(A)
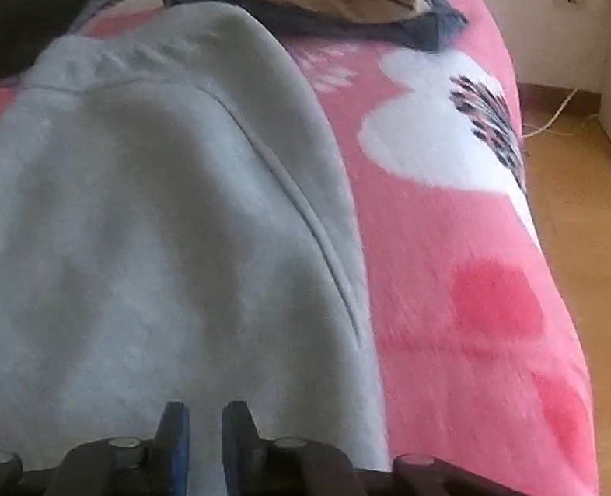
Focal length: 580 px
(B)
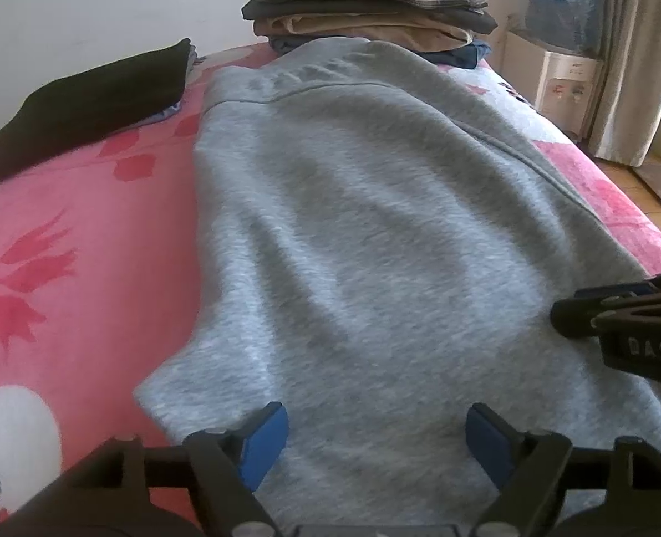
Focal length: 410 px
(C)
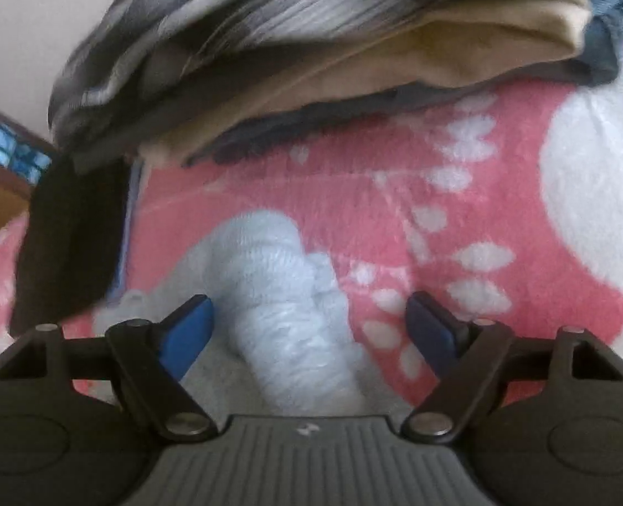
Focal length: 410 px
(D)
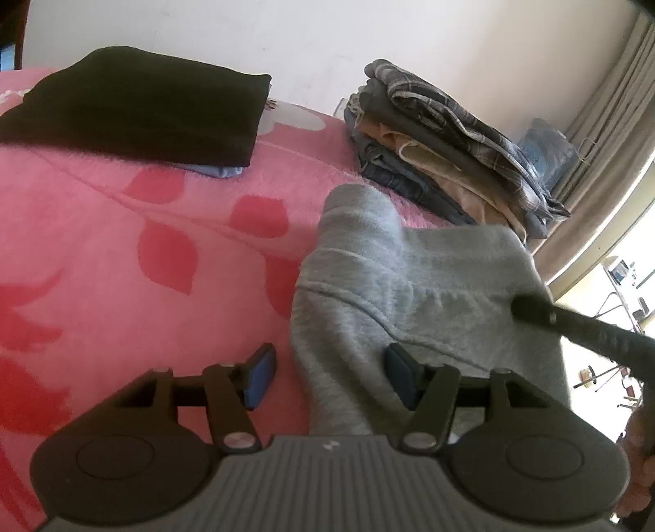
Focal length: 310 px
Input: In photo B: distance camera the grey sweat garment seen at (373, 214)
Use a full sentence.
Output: The grey sweat garment seen at (373, 214) appears at a camera distance of 0.220 meters.
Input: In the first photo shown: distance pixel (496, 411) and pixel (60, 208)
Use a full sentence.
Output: Pixel (496, 411) and pixel (60, 208) are 0.210 meters apart.
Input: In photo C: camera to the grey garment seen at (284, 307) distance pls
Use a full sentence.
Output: The camera sees the grey garment seen at (284, 307) at a depth of 0.129 meters.
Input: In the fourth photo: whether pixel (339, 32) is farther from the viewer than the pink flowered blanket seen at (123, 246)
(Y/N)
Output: Y
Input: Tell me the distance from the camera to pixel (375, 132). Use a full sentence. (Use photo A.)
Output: Relative to the camera, pixel (375, 132) sits at a depth of 0.327 meters.
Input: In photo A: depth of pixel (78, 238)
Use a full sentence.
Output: The range from the camera to pixel (78, 238) is 0.241 meters.
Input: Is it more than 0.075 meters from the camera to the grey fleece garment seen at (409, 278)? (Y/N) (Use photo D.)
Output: Y
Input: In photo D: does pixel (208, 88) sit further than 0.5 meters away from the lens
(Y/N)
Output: N
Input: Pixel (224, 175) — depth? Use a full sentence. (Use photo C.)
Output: From the look of it, pixel (224, 175) is 0.244 meters from the camera.
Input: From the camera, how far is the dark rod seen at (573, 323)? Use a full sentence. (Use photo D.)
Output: The depth of the dark rod seen at (573, 323) is 0.143 meters.
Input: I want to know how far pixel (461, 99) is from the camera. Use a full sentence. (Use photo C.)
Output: The picture puts pixel (461, 99) at a depth of 0.149 meters.
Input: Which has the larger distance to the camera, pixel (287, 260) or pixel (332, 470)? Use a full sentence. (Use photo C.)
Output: Of pixel (287, 260) and pixel (332, 470), the one with the larger depth is pixel (287, 260).
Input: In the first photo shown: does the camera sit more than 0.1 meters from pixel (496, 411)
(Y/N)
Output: Y
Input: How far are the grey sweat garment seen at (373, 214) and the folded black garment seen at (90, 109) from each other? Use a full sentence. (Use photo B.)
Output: The 3D distance between the grey sweat garment seen at (373, 214) and the folded black garment seen at (90, 109) comes to 0.407 meters.
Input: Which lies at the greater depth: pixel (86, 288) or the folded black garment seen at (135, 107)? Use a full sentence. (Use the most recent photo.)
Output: Of pixel (86, 288) and the folded black garment seen at (135, 107), the one farther from the camera is the folded black garment seen at (135, 107).
